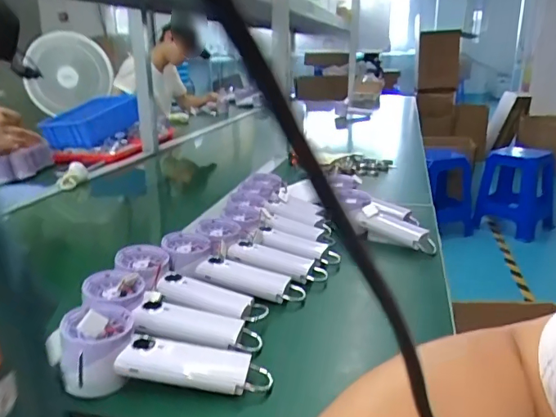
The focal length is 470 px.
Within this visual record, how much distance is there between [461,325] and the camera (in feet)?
4.008

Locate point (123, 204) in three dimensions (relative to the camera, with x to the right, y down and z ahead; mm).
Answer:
(-478, -11, 1462)

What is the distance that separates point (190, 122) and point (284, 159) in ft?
4.618

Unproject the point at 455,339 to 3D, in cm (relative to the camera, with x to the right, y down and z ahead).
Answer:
(11.7, 8.6, 31.2)

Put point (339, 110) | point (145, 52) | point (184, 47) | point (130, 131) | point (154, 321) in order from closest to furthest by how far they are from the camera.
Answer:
point (154, 321) → point (145, 52) → point (130, 131) → point (339, 110) → point (184, 47)

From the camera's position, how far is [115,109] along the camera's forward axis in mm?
1579

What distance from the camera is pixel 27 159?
1262mm

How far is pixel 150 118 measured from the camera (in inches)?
57.83

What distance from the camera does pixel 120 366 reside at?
16.65 inches

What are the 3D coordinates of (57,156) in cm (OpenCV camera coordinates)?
(-65.3, -15.4, 140.6)

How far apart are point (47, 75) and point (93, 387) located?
179.9 cm

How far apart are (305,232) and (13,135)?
84.5cm

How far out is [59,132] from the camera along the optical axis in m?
1.495

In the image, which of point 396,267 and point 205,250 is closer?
point 205,250

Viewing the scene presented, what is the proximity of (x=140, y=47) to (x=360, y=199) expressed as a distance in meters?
0.958

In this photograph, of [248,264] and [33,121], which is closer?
[248,264]

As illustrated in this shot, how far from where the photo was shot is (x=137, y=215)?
4.971 ft

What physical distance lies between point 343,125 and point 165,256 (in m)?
1.980

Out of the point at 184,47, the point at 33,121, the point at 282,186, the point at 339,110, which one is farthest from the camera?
the point at 184,47

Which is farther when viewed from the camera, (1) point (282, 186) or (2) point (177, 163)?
(2) point (177, 163)

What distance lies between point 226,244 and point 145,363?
0.247 metres

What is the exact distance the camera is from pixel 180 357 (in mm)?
436

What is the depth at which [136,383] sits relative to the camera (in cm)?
43.1
